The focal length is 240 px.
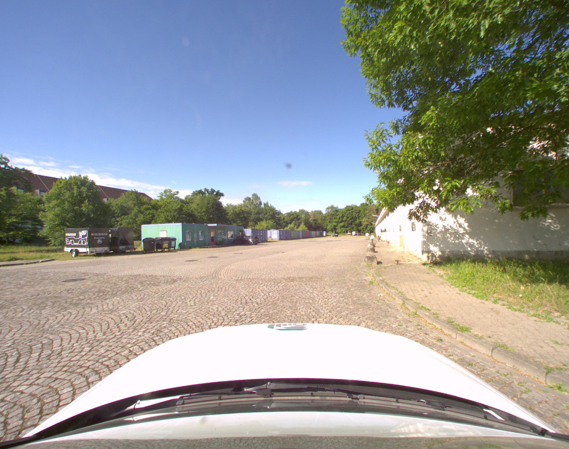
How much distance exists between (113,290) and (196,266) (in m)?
5.11

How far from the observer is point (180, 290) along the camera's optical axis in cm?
671

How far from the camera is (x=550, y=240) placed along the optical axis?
8298 millimetres

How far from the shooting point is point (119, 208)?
6442 cm

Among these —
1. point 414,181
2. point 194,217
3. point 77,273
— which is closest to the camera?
point 414,181

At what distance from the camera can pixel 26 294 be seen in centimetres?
660

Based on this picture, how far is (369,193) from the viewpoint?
289 inches

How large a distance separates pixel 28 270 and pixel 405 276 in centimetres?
1807

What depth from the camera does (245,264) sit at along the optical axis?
40.2 feet

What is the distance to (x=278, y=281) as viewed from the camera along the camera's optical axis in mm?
7573

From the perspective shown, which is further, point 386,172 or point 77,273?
point 77,273

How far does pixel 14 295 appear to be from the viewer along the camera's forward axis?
6693mm

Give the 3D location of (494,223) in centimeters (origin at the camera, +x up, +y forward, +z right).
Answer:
(2, 883, 772)

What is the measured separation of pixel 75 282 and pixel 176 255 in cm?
1189

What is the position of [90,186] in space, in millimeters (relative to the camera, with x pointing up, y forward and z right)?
(6524, 42185, -34040)

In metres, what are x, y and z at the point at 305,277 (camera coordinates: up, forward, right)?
(-1.81, 8.15, 0.73)

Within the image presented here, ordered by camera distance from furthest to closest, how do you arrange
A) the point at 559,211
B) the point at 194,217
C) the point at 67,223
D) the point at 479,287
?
the point at 194,217, the point at 67,223, the point at 559,211, the point at 479,287

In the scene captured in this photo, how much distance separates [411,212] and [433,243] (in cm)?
288

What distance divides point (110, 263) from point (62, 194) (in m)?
36.5

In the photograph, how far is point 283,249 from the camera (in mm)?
24322

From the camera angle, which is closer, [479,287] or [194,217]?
[479,287]

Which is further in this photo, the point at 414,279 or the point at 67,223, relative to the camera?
the point at 67,223

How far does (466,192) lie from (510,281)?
5.13 metres
